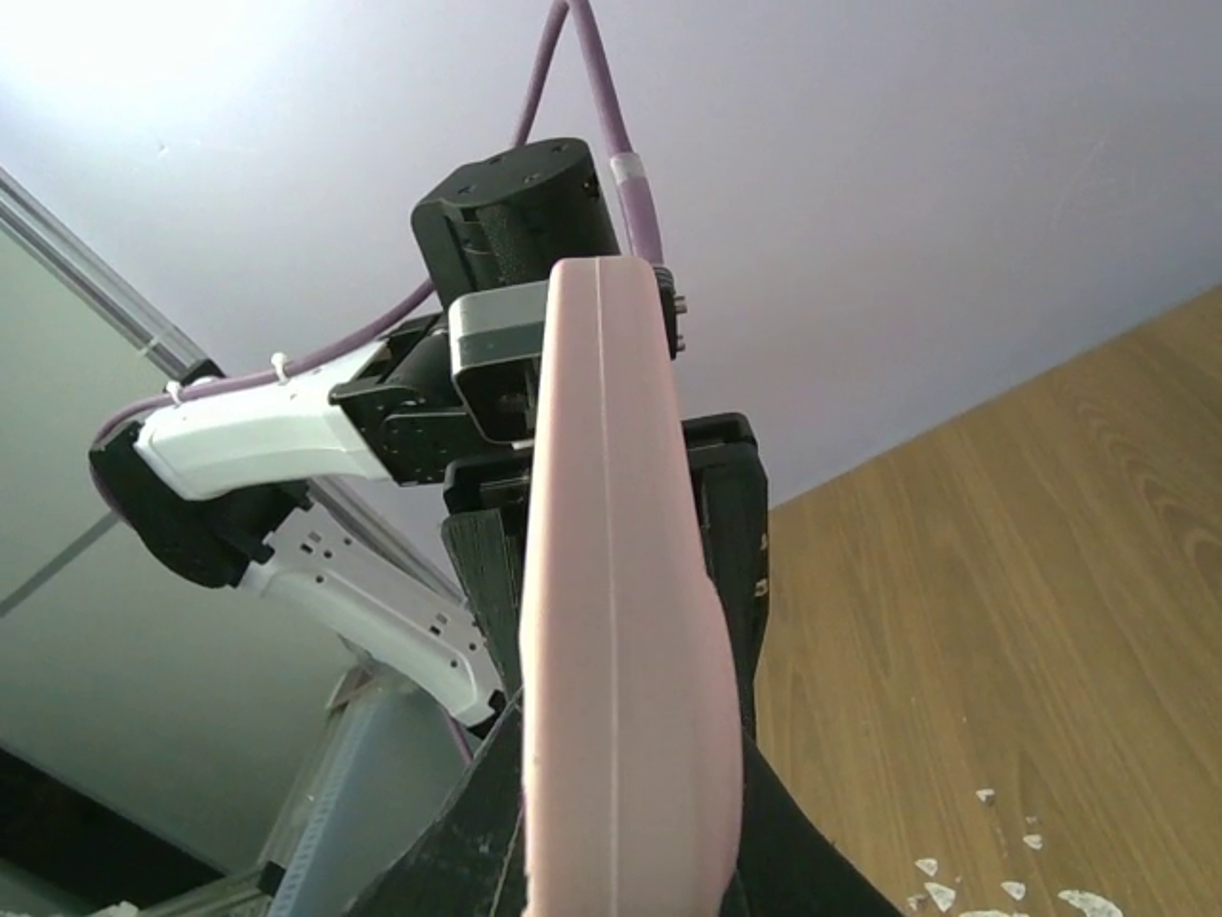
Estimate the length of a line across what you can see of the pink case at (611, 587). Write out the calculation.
Physical size ≈ 1.7 cm
Edges: (524, 589), (711, 585)
Size in pixels = √((711 − 524)² + (589 − 585)²) = 187 px
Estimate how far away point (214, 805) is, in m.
1.323
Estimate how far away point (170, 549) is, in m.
0.451
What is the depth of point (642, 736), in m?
0.056
